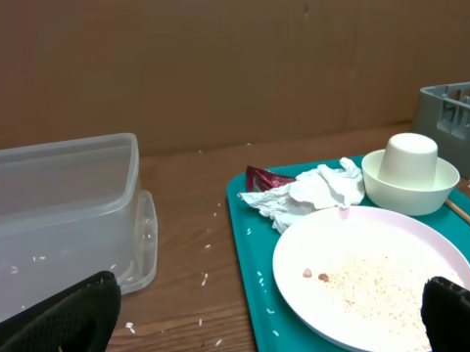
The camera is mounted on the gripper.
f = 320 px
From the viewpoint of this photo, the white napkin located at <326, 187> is 16.4 in away.
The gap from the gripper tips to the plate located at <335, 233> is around 11.0 in.
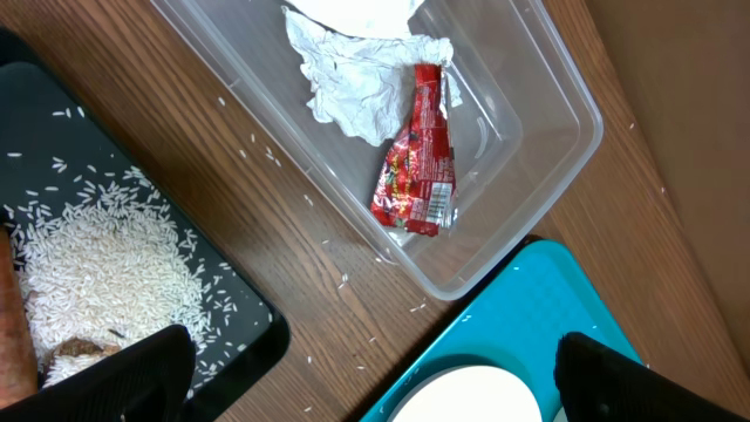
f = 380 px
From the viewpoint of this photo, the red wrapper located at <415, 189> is 12.4 in away.
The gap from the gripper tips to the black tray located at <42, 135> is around 10.8 in.
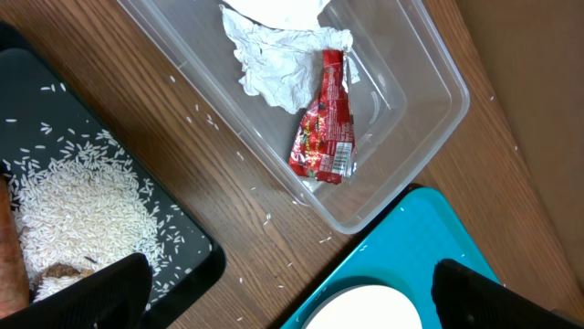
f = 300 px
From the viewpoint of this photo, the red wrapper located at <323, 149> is 12.4 in away.
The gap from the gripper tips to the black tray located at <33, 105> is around 10.8 in.
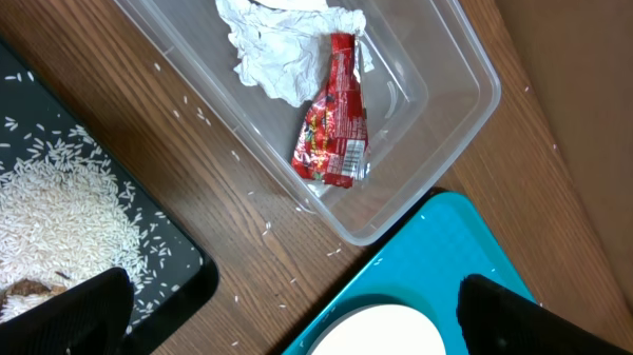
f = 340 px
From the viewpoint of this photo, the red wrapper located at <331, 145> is 12.4 in away.
